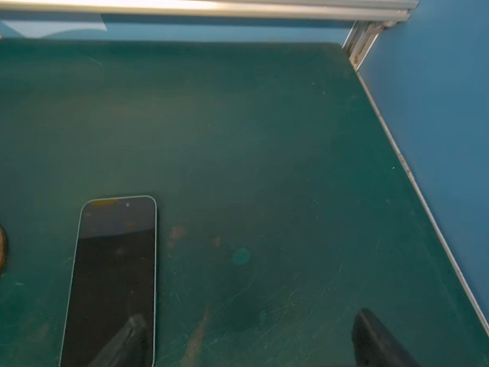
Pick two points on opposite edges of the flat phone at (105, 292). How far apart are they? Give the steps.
Actual span ≈ 7.3 cm
Opposite edges: (69, 291), (156, 294)
Span in the image = √((156 - 69)² + (294 - 291)²) = 87 px
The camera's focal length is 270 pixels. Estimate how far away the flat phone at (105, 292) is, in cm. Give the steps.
Distance from the camera = focal length · actual span / span in the image = 270 · 7.3 / 87 = 22.7 cm
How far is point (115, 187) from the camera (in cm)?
28.8
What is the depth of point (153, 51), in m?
0.397
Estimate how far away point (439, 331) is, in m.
0.265
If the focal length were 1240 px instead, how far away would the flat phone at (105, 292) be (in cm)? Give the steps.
Distance from the camera = focal length · actual span / span in the image = 1240 · 7.3 / 87 = 104.0 cm
